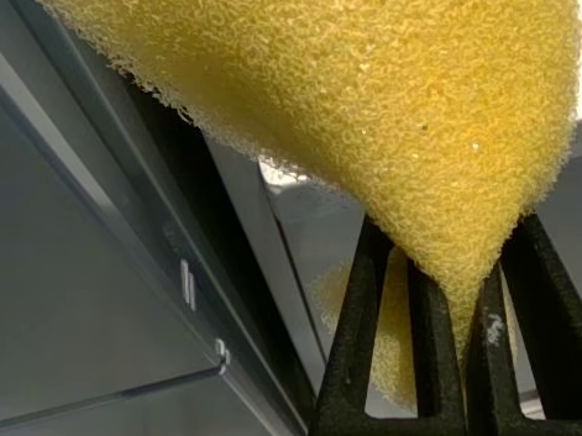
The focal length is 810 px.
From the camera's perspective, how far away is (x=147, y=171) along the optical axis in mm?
340

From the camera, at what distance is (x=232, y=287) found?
477 millimetres

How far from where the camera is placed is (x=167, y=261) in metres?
0.39

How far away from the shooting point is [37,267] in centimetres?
36.3

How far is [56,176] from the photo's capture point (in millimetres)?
310

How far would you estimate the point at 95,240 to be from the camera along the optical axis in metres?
0.35
